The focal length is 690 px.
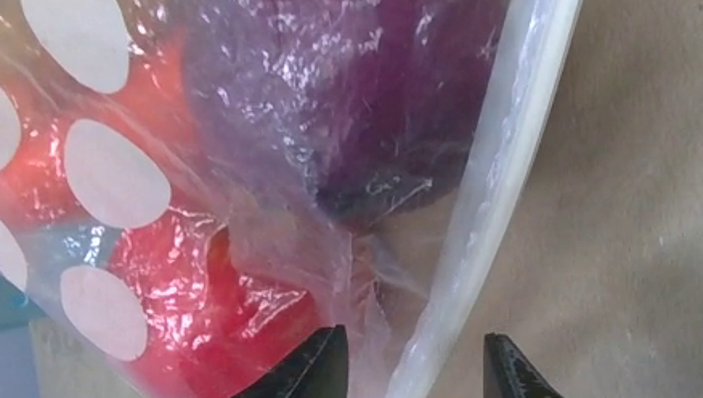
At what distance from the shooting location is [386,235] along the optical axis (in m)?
0.150

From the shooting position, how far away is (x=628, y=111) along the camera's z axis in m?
0.157

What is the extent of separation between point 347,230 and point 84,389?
1.287ft

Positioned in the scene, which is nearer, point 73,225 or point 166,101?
point 166,101

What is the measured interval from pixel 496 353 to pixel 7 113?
0.443ft

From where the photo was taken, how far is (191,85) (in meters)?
0.144

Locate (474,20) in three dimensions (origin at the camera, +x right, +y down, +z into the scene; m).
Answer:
(0.023, -0.033, 0.128)

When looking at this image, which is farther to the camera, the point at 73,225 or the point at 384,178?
the point at 73,225

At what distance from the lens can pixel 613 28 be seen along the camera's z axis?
15.9 cm

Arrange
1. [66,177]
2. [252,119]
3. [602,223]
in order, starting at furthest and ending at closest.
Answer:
1. [66,177]
2. [602,223]
3. [252,119]

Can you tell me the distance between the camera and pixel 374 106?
0.431ft

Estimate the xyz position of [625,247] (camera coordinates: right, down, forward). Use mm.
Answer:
(65, 12, 158)

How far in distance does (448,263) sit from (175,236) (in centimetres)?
7.4

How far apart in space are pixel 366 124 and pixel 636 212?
7.0cm

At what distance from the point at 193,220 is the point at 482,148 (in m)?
0.081

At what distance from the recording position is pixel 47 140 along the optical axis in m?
0.181

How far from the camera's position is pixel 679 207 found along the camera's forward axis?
0.146 metres

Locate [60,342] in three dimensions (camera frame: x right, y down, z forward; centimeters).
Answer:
(-20.3, 10.2, 51.6)

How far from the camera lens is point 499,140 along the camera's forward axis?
125mm

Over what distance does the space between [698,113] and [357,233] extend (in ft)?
0.258

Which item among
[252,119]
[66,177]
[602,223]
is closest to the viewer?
[252,119]

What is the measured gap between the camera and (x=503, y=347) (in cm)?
12.5

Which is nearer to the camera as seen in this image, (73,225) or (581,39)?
(581,39)
